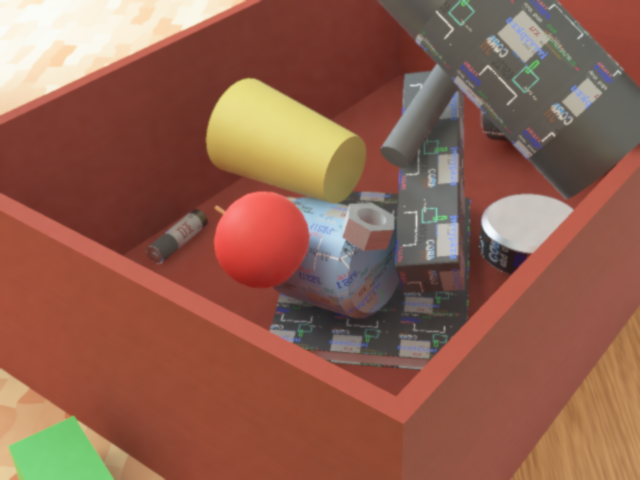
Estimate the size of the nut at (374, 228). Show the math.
Real span ≈ 3.3 cm
Edges: (345, 219), (391, 234)
Span in pixels = sqrt((391 - 345)^2 + (234 - 219)^2) = 48 px
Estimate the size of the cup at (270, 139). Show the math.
Real span ≈ 12.3 cm
Edges: (213, 111), (356, 183)
Span in pixels = sqrt((356 - 213)^2 + (183 - 111)^2) = 160 px
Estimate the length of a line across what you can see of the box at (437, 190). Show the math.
Real span ≈ 4.8 cm
Edges: (399, 190), (463, 190)
Span in pixels = 463 - 399 = 64 px
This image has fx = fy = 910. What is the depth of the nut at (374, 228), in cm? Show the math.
Distance from the camera = focal length * real span / span in pixels = 910 * 3.3 / 48 = 62.6 cm
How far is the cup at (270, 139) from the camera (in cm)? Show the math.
Distance from the camera = focal length * real span / span in pixels = 910 * 12.3 / 160 = 70.0 cm
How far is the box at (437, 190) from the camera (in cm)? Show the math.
Distance from the camera = focal length * real span / span in pixels = 910 * 4.8 / 64 = 68.2 cm
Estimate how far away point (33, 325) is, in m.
0.609
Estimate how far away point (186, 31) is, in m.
0.772
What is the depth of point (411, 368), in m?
0.670
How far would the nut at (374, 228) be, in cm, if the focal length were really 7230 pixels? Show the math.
Distance from the camera = focal length * real span / span in pixels = 7230 * 3.3 / 48 = 497.1 cm
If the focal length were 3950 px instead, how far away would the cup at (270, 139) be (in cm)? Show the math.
Distance from the camera = focal length * real span / span in pixels = 3950 * 12.3 / 160 = 303.7 cm
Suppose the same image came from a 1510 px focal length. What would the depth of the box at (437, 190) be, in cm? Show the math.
Distance from the camera = focal length * real span / span in pixels = 1510 * 4.8 / 64 = 113.2 cm
